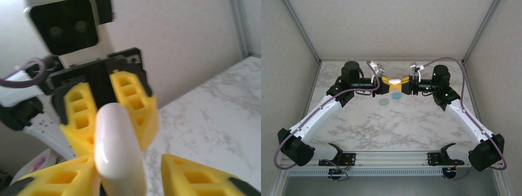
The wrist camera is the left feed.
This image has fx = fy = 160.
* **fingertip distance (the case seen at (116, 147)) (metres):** 0.026
